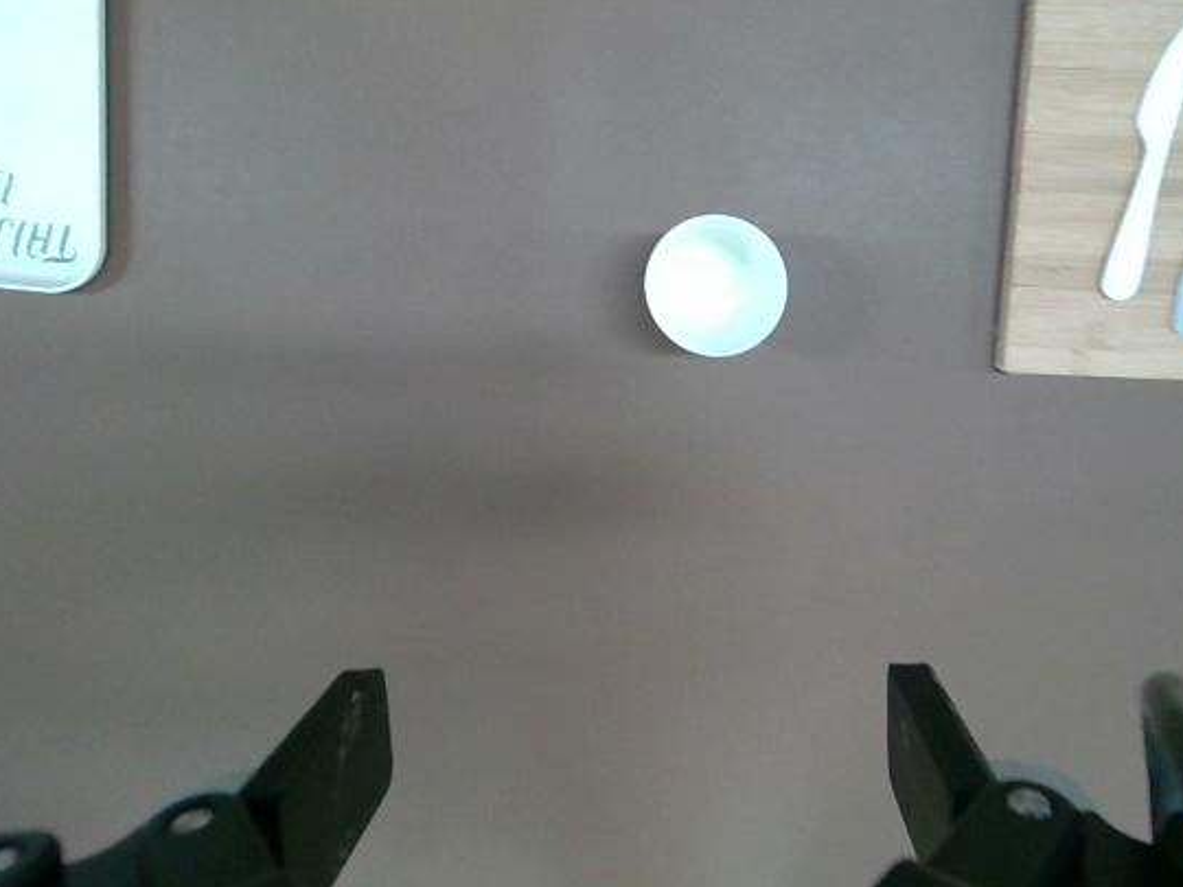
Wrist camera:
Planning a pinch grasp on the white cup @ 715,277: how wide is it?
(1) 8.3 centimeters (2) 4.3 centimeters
1
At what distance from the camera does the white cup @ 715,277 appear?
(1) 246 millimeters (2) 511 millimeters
2
